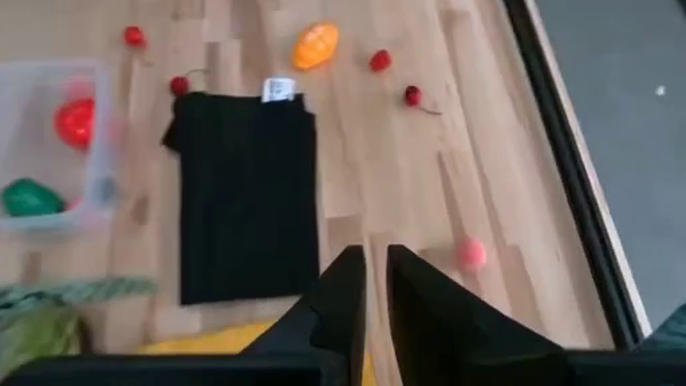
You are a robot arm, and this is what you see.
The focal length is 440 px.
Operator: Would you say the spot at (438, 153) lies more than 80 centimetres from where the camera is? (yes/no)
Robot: No
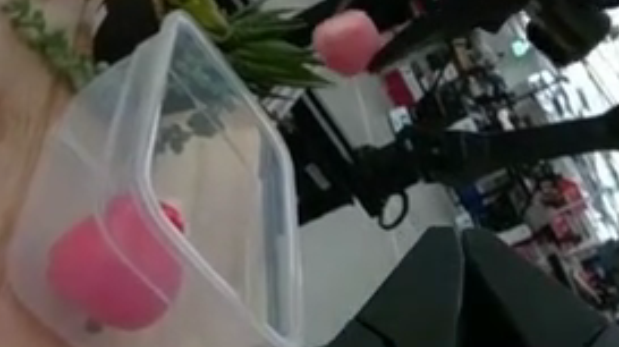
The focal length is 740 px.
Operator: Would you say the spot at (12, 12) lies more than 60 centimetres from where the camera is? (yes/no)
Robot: No
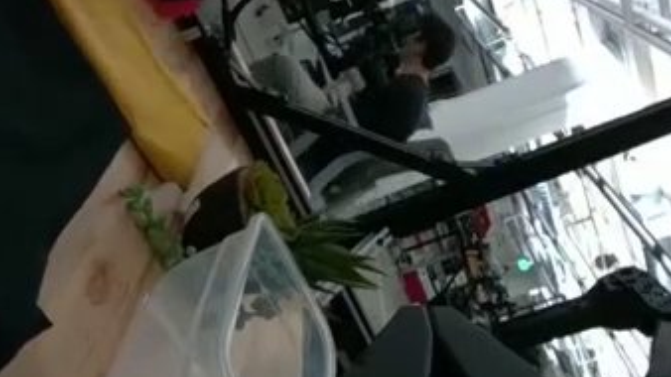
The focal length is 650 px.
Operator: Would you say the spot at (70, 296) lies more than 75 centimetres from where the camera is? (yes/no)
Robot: No
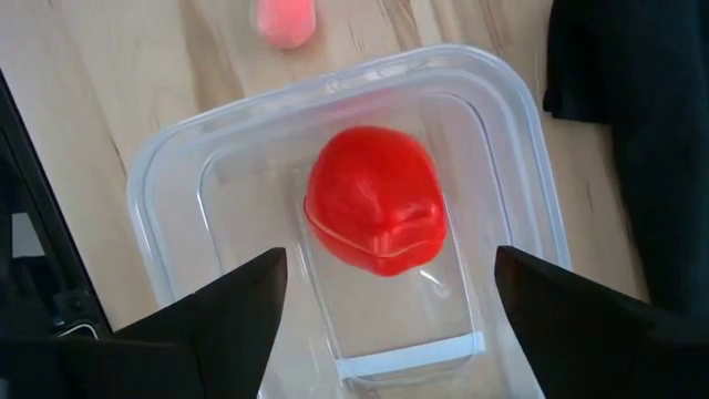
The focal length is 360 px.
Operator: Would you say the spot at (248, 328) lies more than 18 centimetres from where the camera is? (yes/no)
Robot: No
